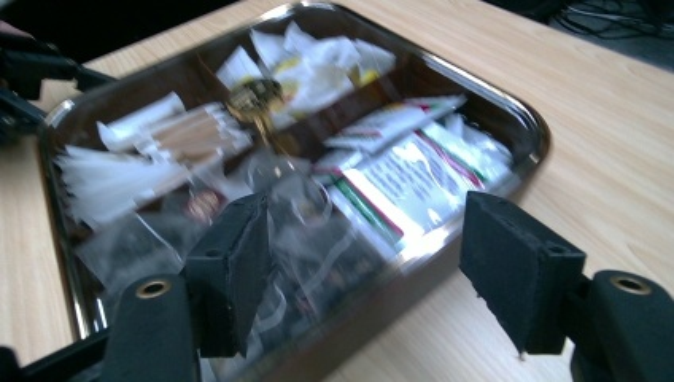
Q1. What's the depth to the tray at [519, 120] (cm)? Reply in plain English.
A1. It's 20.1 cm away.

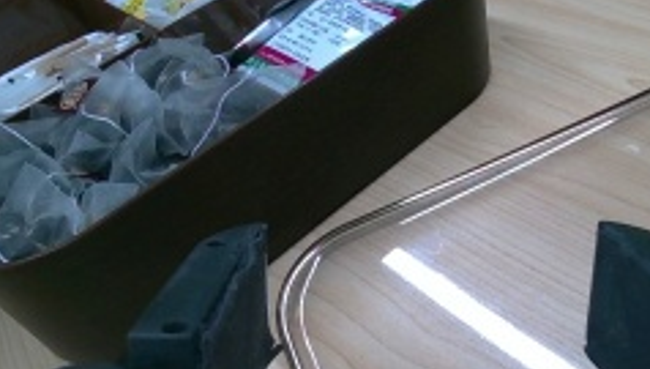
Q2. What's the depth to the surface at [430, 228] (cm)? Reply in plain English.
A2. It's 23.8 cm away.

